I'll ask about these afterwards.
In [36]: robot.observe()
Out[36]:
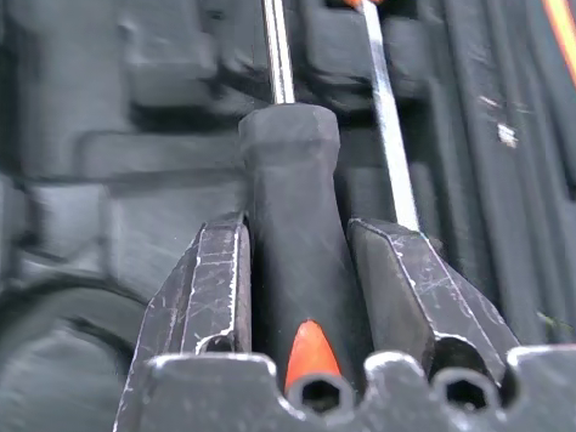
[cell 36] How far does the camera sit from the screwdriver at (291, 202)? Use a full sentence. The depth at the screwdriver at (291, 202) is 9.1 cm.
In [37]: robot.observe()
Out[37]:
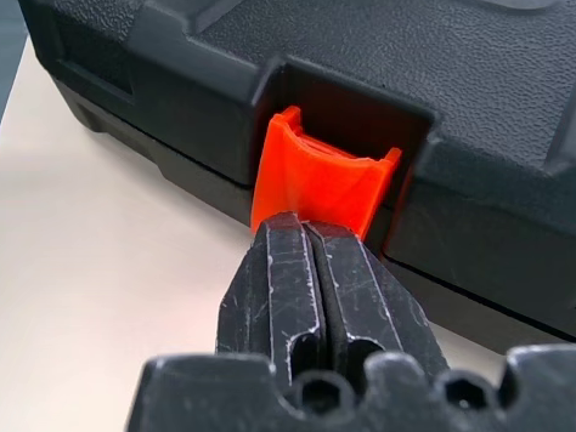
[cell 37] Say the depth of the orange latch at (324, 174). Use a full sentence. Relative to the camera, the orange latch at (324, 174) sits at a depth of 9.2 cm.
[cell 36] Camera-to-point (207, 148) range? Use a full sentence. From the lens, point (207, 148) is about 11.9 cm away.
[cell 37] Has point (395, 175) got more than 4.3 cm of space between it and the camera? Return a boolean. True
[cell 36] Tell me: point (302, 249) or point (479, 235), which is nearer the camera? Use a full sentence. Of point (302, 249) and point (479, 235), the camera is closer to point (302, 249).
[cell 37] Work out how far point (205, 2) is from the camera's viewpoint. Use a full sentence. The z-distance from the camera to point (205, 2) is 11.1 cm.
